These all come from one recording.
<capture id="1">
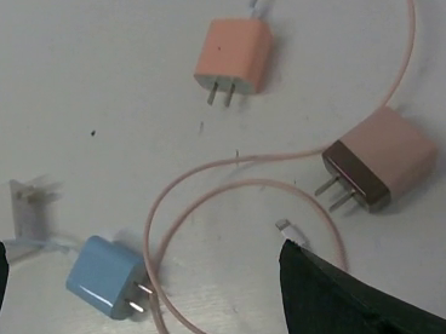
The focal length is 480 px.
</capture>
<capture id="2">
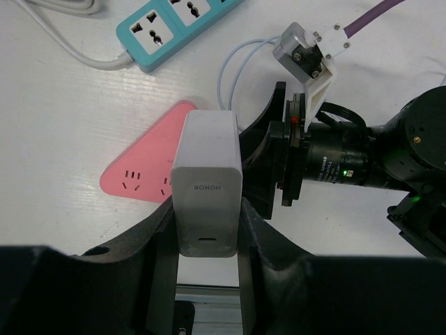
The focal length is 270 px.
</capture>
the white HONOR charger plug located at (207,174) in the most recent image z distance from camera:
108 millimeters
